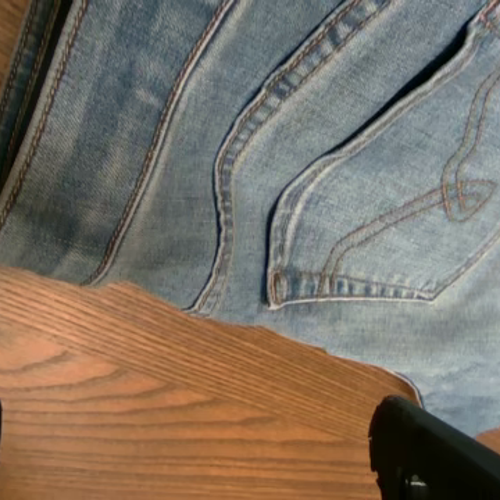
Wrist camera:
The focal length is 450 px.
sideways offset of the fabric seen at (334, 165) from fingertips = right by 6.9 cm
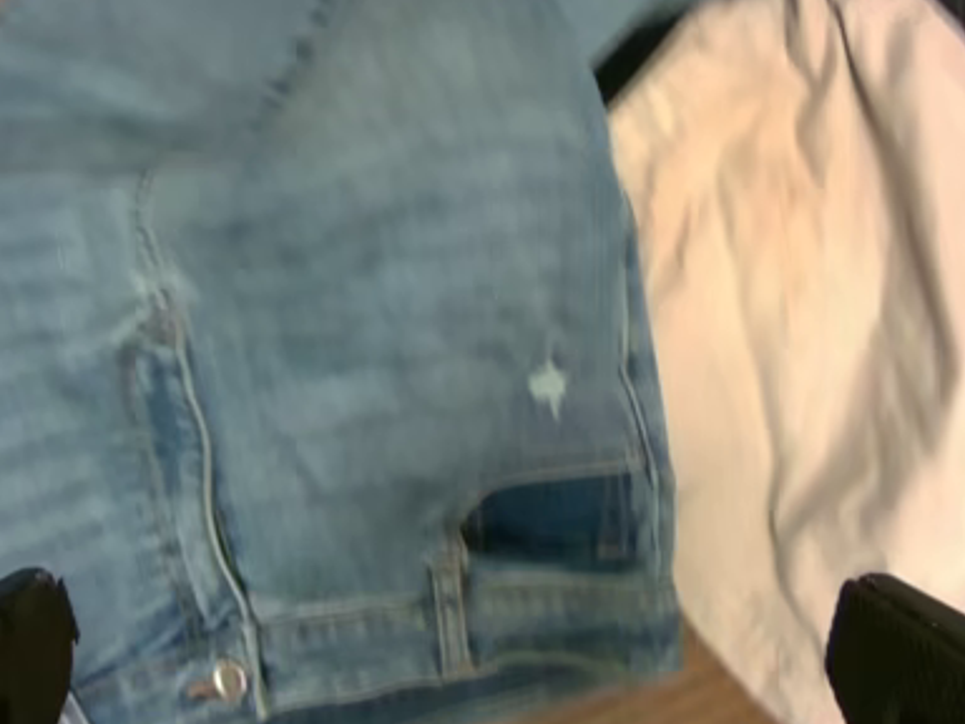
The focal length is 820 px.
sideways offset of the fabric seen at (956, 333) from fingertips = right by 21.3 cm
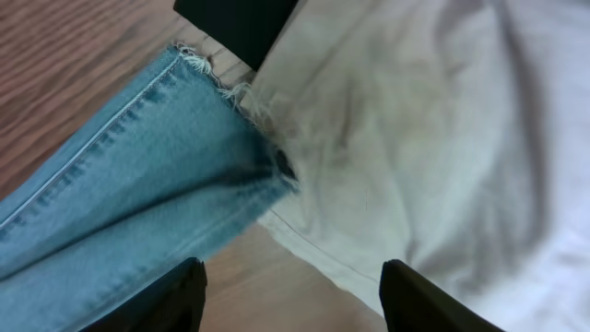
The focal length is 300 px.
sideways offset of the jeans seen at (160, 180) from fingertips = left by 9.5 cm
